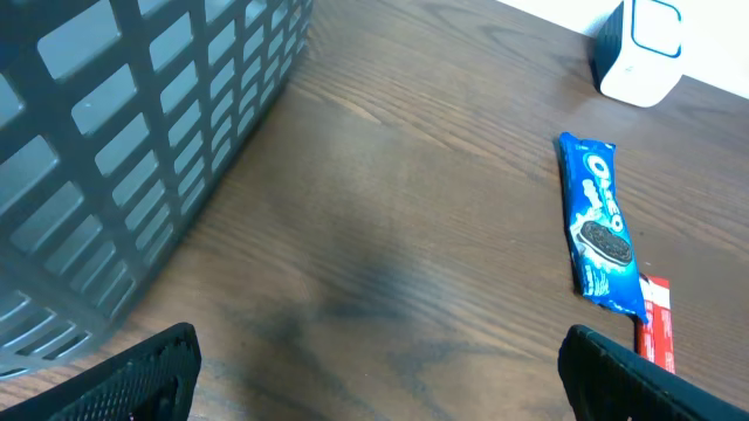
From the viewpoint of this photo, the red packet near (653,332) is 0.318 m away.
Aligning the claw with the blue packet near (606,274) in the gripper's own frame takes 0.196 m right and 0.117 m down.
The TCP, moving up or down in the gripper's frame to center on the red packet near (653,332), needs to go 0.160 m down.
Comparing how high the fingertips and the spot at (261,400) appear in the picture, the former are higher.
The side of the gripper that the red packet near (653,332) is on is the right.
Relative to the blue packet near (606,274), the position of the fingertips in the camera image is lower.
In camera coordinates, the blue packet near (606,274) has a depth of 0.322 m.
